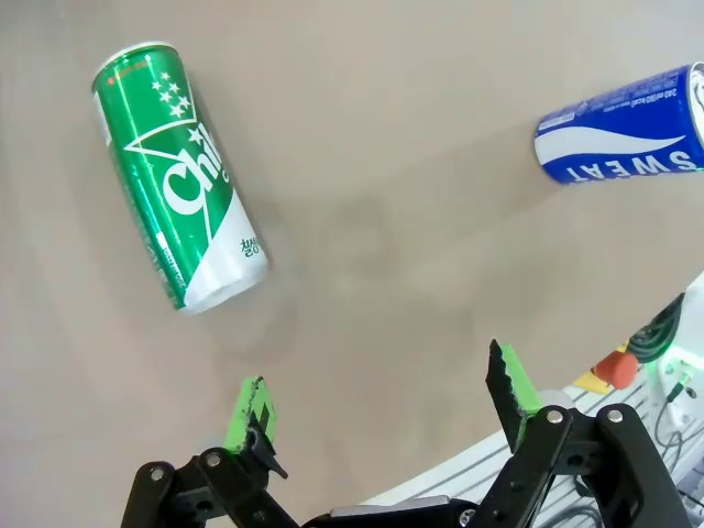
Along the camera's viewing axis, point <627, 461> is 7 centimeters out.
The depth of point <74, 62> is 19 centimeters.
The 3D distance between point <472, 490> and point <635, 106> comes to 43 centimeters.
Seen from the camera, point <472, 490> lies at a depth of 41 centimeters.
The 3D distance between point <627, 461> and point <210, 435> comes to 22 centimeters.
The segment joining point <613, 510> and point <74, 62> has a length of 33 centimeters.
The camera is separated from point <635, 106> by 15 centimeters.
